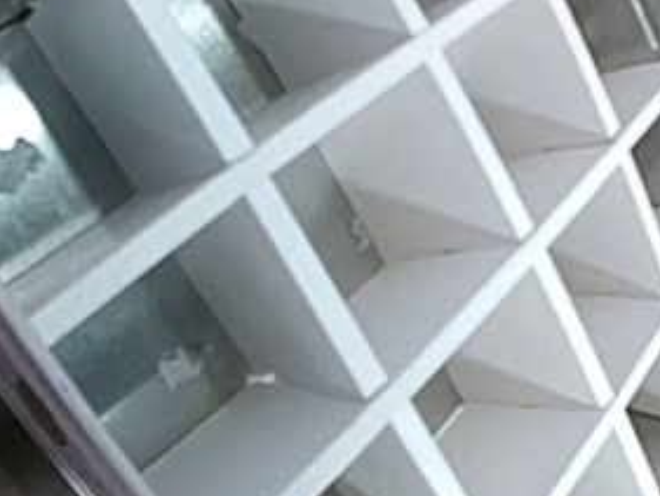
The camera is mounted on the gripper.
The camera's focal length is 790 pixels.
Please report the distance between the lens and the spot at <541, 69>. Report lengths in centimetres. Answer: Approximately 17.2 cm.
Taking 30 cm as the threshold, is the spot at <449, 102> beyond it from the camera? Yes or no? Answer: No.
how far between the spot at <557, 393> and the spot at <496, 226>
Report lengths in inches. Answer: Approximately 1.7 in.
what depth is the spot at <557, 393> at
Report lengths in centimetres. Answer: Approximately 17.2 cm.
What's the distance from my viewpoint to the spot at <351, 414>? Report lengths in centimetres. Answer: Approximately 13.1 cm.
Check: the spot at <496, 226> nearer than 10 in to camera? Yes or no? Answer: Yes.
